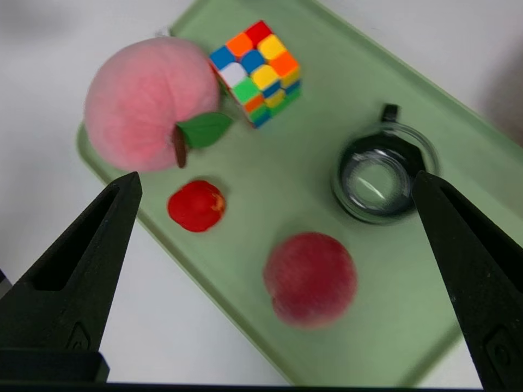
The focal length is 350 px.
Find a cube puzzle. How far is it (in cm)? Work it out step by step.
Location: (255, 66)
Endpoints: (234, 37), (284, 108)
Size in the image = √((284 − 234)² + (108 − 37)²) = 87 px
Real size ≈ 7.5 cm
Distance from the camera = focal length × real size ÷ size in the image = 350 × 7.5 ÷ 87 = 30.2 cm
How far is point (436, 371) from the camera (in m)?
0.278
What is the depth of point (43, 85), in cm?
38.9
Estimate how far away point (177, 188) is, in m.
0.340
